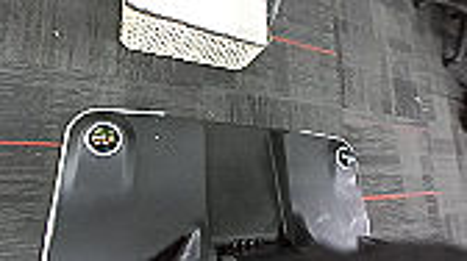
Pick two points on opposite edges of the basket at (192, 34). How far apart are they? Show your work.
Actual size: about 40.2 cm
Edge pixels: (120, 34), (268, 34)
Apparent size = 268 - 120 = 148 px
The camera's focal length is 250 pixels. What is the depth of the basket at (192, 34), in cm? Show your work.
Depth = focal length * actual size / apparent size = 250 * 40.2 / 148 = 67.9 cm
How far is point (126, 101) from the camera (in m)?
0.69
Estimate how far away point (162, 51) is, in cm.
72.7
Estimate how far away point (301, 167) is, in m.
0.56
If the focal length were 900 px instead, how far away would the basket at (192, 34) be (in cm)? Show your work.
Depth = focal length * actual size / apparent size = 900 * 40.2 / 148 = 244.5 cm
